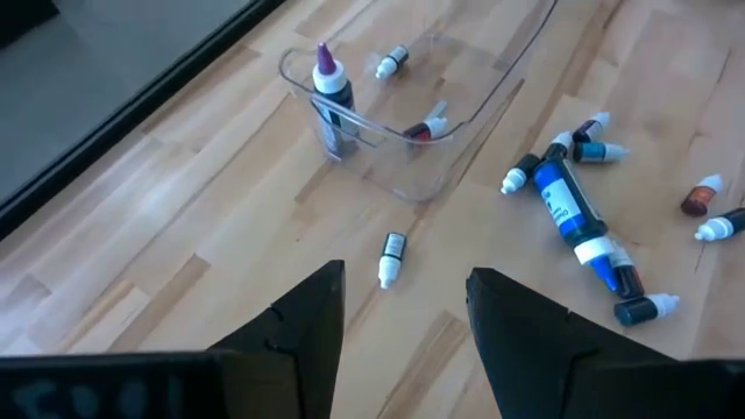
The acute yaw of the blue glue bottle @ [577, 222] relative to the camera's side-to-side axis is 75 degrees.
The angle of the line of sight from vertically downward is 30 degrees.
